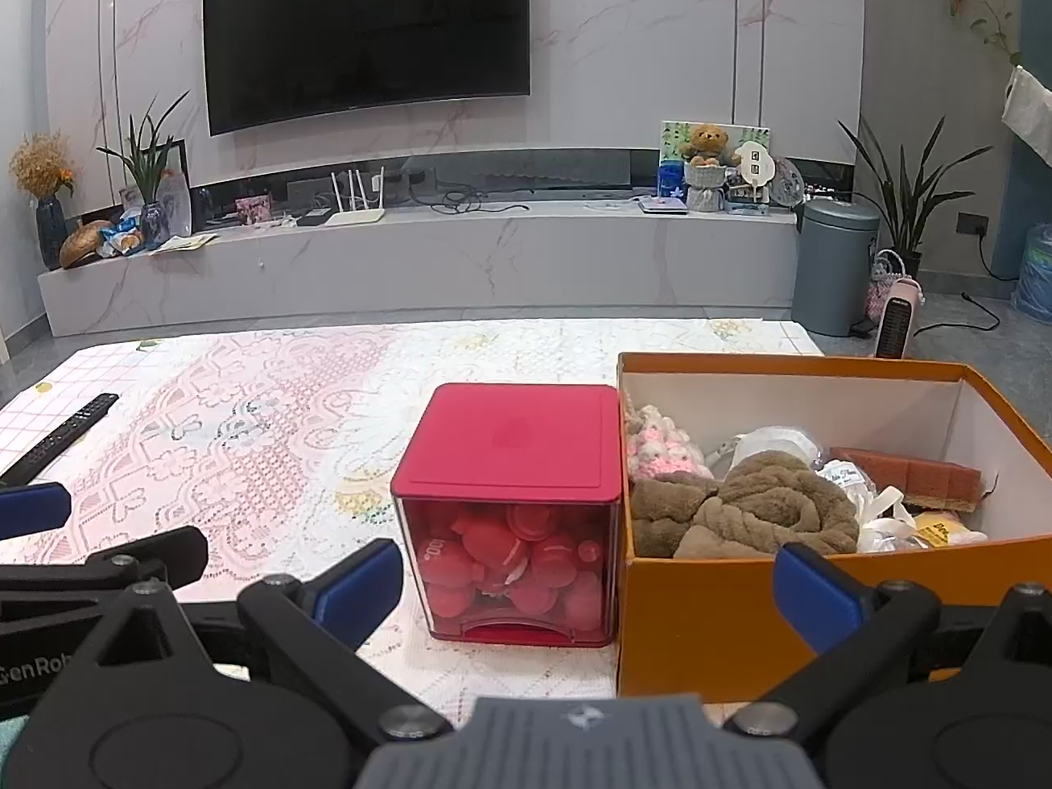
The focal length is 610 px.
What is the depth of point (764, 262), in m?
1.864
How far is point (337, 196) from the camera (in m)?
1.922
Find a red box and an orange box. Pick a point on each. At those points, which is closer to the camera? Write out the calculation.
Red box: pixel (508, 480), depth: about 28.8 cm
Orange box: pixel (704, 629), depth: about 26.0 cm
Compare the depths: 26.0 < 28.8
Closer to the camera: orange box
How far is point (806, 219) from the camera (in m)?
1.679
